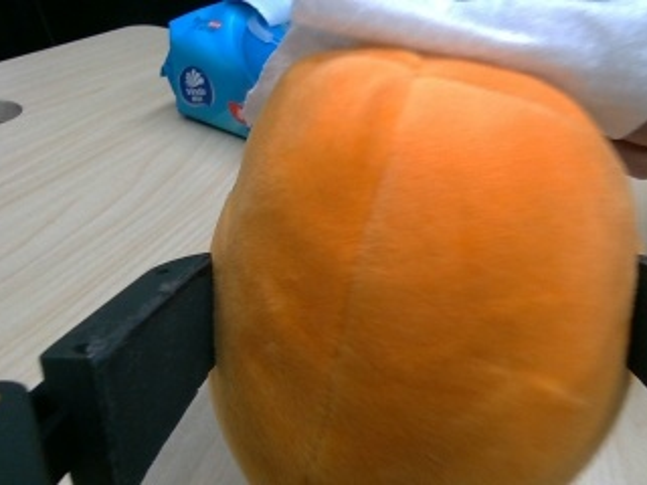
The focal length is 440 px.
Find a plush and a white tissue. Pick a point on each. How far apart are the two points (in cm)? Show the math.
Plush: at (423, 247), depth ~ 6.5 cm
White tissue: at (605, 47), depth ~ 9.0 cm
Gap across the image ~ 5.8 cm
Depth gap = 9.0 - 6.5 = 2.5 cm
Total distance = sqrt(gap across the image**2 + depth gap**2) = sqrt(5.8**2 + 2.5**2) = 6.3 cm
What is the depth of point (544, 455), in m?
0.07
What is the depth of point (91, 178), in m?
0.27
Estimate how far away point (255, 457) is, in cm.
7.6
